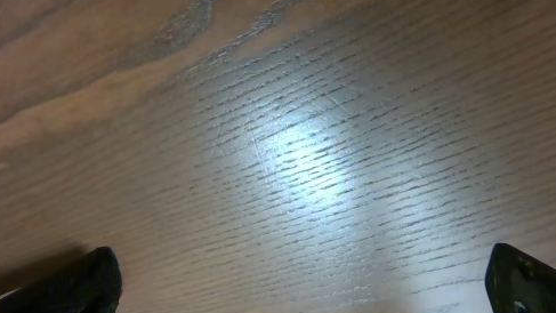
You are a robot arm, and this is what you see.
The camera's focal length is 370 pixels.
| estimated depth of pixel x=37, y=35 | 6.1 in. |
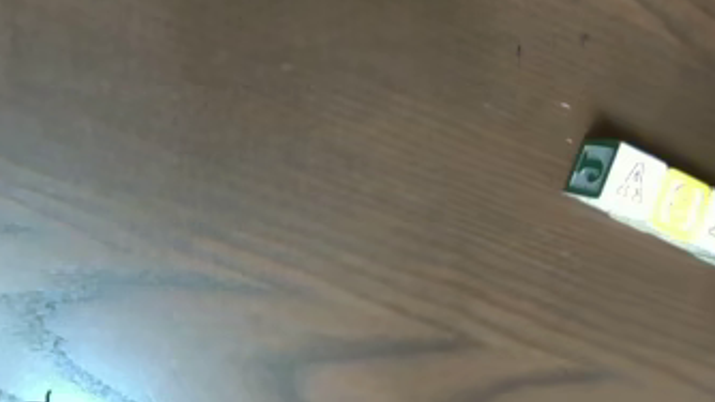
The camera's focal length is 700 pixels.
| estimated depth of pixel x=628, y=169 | 13.3 in. |
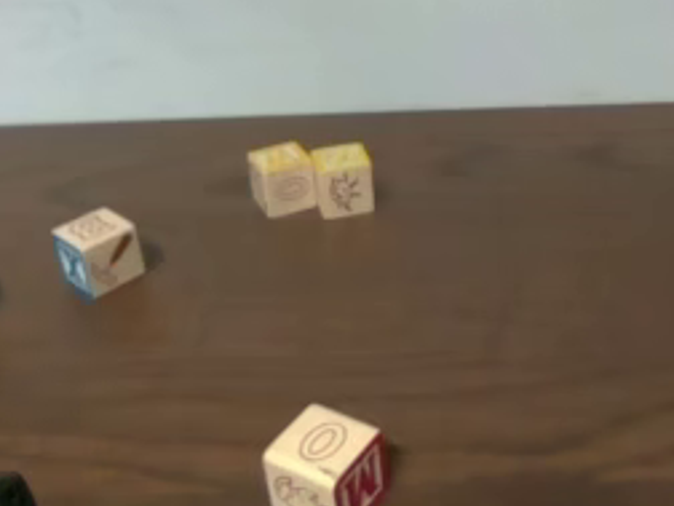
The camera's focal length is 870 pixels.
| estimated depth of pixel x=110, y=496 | 13.2 in. |
